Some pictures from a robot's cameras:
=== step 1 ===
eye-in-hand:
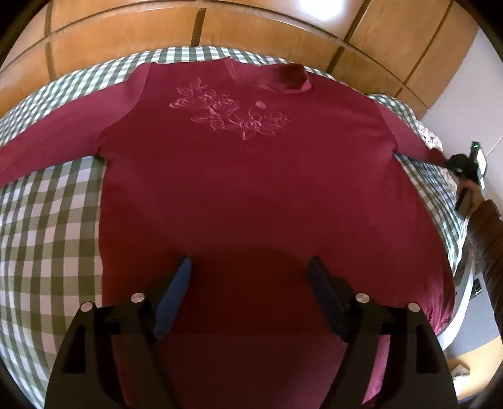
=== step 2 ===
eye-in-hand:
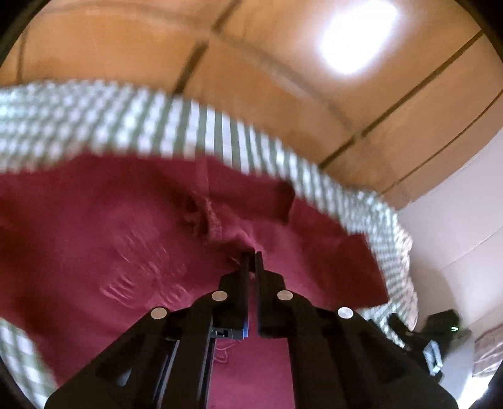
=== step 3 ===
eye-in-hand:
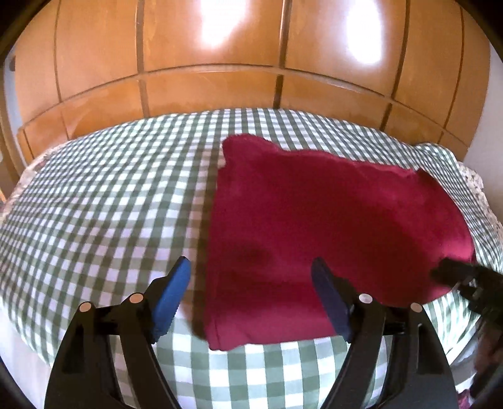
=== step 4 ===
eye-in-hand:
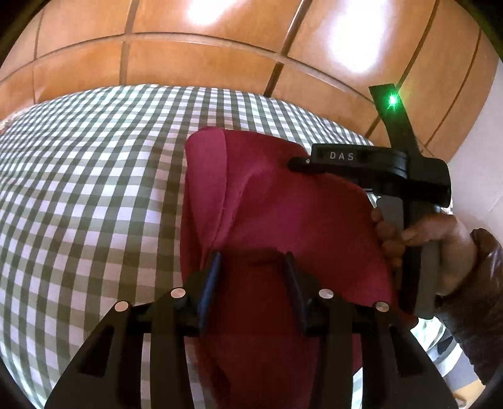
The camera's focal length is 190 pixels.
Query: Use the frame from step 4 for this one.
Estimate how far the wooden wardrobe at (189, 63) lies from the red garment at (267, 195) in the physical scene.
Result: about 44.5 cm
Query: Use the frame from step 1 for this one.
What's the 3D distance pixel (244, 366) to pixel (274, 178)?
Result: about 14.9 cm
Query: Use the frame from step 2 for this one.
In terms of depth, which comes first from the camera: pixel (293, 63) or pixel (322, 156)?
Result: pixel (293, 63)
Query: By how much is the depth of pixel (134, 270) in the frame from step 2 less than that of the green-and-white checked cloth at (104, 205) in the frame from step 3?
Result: 10.7 cm
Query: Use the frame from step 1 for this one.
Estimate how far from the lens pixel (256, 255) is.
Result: about 13.3 cm
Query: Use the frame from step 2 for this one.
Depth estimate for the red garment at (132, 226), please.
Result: about 13.9 cm
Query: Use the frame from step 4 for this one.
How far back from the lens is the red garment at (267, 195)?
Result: about 14.4 cm
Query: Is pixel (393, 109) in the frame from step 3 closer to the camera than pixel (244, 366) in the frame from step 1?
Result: no
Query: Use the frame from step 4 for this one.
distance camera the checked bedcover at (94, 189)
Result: about 16.1 cm
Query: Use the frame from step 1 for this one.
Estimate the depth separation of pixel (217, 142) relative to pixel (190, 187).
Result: about 2.6 cm
